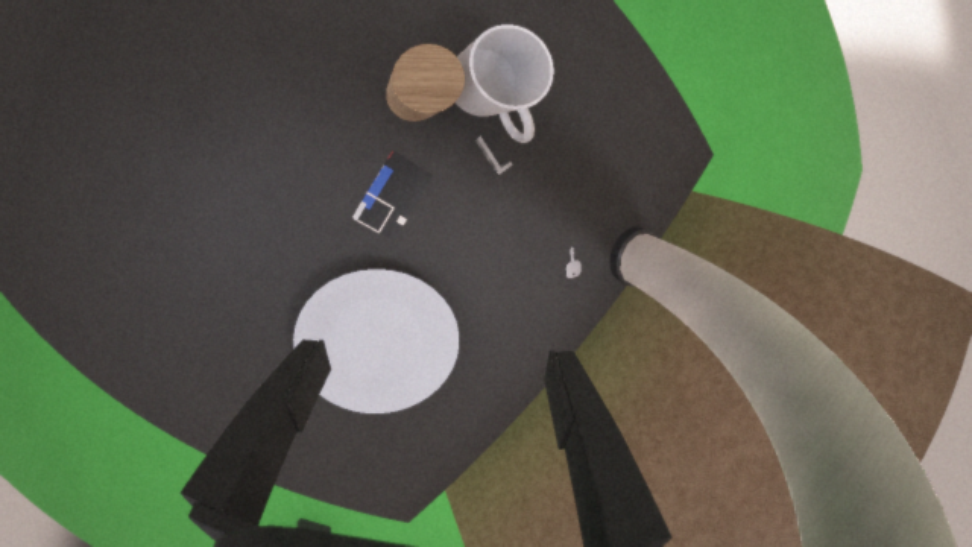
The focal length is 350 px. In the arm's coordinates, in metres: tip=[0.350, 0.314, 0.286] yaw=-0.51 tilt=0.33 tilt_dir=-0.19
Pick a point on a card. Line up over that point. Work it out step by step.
Card: pixel (392, 195)
Spot straight below the gripper: (387, 221)
Gap right in the image ≈ 0.007 m
Gap up in the image ≈ 0.029 m
Image right, in the arm's axes = (cos(yaw), sin(yaw)) = (cos(-0.51), sin(-0.51)) = (0.873, -0.488)
Image up, in the arm's axes = (-sin(yaw), cos(yaw)) = (0.488, 0.873)
Move = gap right × image right + gap up × image up = 0.007 × (0.873, -0.488) + 0.029 × (0.488, 0.873) = (0.020, 0.022) m
Goal = tip + move = (0.350, 0.314) + (0.020, 0.022) = (0.370, 0.336) m
Length of the move = √(0.020² + 0.022²) = 0.030 m
Lined up before moving (within 0.02 m)? 0.030 ≥ 0.02, so no
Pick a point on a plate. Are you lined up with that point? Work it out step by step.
Plate: pixel (380, 339)
Spot straight below the gripper: (387, 221)
Gap right in the image ≈ -0.017 m
Gap up in the image ≈ -0.146 m
Image right, in the arm's axes = (cos(yaw), sin(yaw)) = (cos(-0.51), sin(-0.51)) = (0.873, -0.488)
Image up, in the arm's axes = (-sin(yaw), cos(yaw)) = (0.488, 0.873)
Move = gap right × image right + gap up × image up = -0.017 × (0.873, -0.488) + (-0.146) × (0.488, 0.873) = (-0.086, -0.119) m
Goal = tip + move = (0.350, 0.314) + (-0.086, -0.119) = (0.264, 0.195) m
Length of the move = √((-0.086)² + (-0.119)²) = 0.147 m
Lined up (within 0.02 m)? 0.147 ≥ 0.02, so no
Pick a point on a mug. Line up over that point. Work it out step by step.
Mug: pixel (506, 76)
Spot straight below the gripper: (387, 221)
Gap right in the image ≈ 0.131 m
Gap up in the image ≈ 0.169 m
Image right, in the arm's axes = (cos(yaw), sin(yaw)) = (cos(-0.51), sin(-0.51)) = (0.873, -0.488)
Image up, in the arm's axes = (-sin(yaw), cos(yaw)) = (0.488, 0.873)
Move = gap right × image right + gap up × image up = 0.131 × (0.873, -0.488) + 0.169 × (0.488, 0.873) = (0.197, 0.084) m
Goal = tip + move = (0.350, 0.314) + (0.197, 0.084) = (0.547, 0.398) m
Length of the move = √(0.197² + 0.084²) = 0.214 m
Lined up before moving (within 0.02 m)? 0.214 ≥ 0.02, so no
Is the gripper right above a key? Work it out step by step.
Key: pixel (573, 266)
Spot straight below the gripper: (387, 221)
Gap right in the image ≈ 0.247 m
Gap up in the image ≈ -0.068 m
Image right, in the arm's axes = (cos(yaw), sin(yaw)) = (cos(-0.51), sin(-0.51)) = (0.873, -0.488)
Image up, in the arm's axes = (-sin(yaw), cos(yaw)) = (0.488, 0.873)
Move = gap right × image right + gap up × image up = 0.247 × (0.873, -0.488) + (-0.068) × (0.488, 0.873) = (0.182, -0.180) m
Goal = tip + move = (0.350, 0.314) + (0.182, -0.180) = (0.532, 0.134) m
Length of the move = √(0.182² + (-0.180)²) = 0.256 m
Lined up (within 0.02 m)? 0.256 ≥ 0.02, so no
